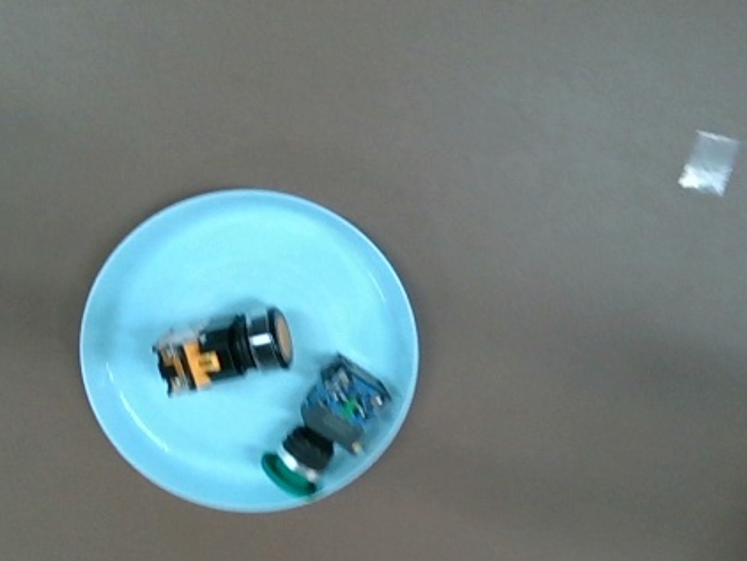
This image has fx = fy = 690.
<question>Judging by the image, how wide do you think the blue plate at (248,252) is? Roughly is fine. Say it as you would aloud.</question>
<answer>eighteen centimetres</answer>
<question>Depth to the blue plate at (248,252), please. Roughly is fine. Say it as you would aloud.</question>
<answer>thirty-eight centimetres</answer>
